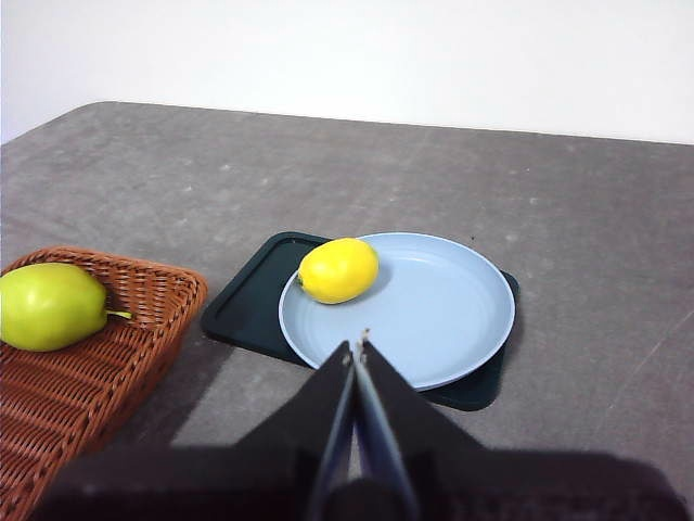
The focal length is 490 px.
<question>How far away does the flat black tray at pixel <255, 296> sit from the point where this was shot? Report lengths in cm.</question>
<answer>47.3 centimeters</answer>
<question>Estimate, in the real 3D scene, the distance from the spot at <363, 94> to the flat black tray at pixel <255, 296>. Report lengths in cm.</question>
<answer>45.3 centimeters</answer>
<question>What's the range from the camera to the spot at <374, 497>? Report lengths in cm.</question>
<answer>8.1 centimeters</answer>
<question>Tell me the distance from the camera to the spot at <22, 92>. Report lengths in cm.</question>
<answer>101.9 centimeters</answer>
